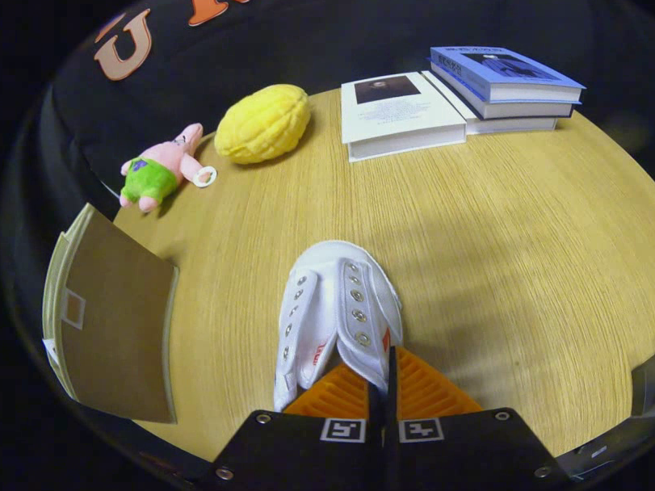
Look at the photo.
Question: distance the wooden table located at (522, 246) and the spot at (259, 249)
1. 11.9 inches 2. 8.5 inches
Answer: 1

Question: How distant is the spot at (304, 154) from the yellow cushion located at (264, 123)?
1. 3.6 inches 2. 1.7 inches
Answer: 1

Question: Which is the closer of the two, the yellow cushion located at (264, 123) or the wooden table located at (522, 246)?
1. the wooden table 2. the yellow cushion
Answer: 1

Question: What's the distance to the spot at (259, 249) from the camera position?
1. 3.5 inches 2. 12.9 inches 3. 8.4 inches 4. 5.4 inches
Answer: 2

